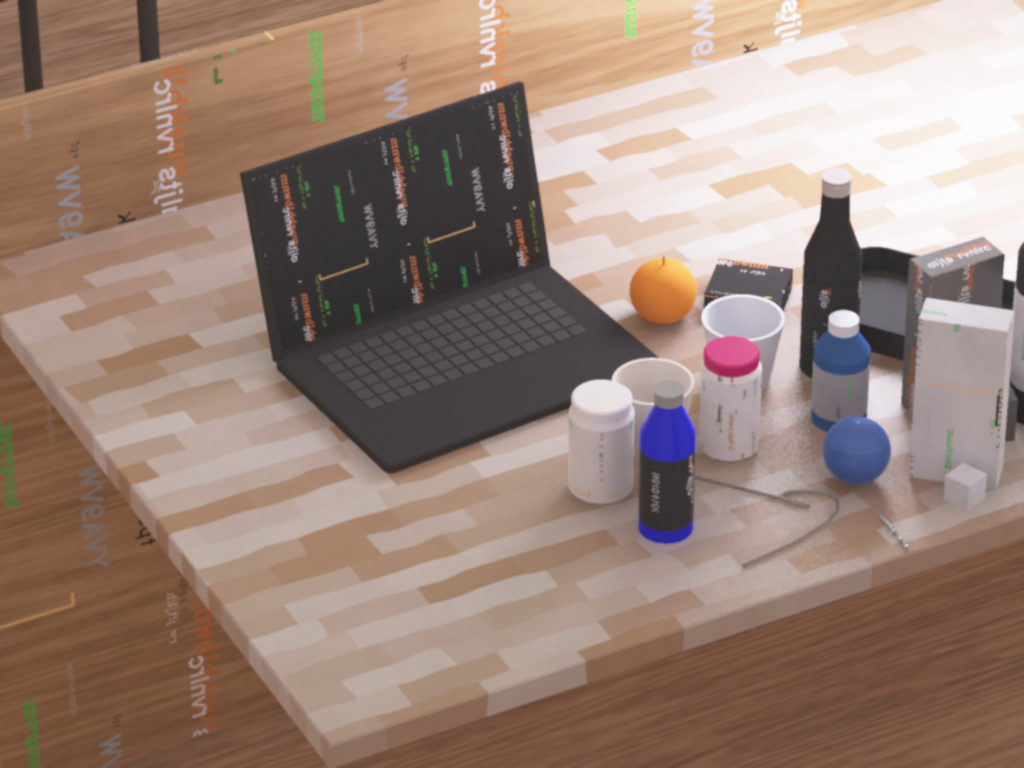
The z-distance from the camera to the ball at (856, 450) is 4.1 m.
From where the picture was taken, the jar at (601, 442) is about 4.1 m away.
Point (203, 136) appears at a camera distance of 4.6 m.
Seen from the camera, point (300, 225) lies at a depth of 4.3 m.
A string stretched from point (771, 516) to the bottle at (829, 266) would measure 0.3 m.
